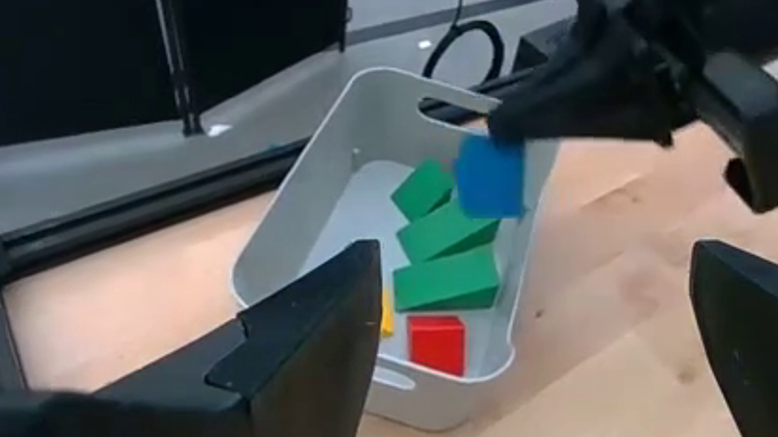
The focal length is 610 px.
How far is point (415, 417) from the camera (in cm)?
31.4
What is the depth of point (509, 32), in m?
2.214
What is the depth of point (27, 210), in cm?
132.4
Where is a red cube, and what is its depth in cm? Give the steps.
Location: (437, 332)
Edges: (409, 346), (464, 346)
Apparent size = 464 - 409 = 55 px
True size ≈ 3.1 cm
Depth = focal length · true size / apparent size = 610 · 3.1 / 55 = 34.4 cm
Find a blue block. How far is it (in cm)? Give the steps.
Location: (486, 168)
Edges: (488, 138), (488, 217)
Apparent size = 217 - 138 = 79 px
True size ≈ 3.9 cm
Depth = focal length · true size / apparent size = 610 · 3.9 / 79 = 30.1 cm
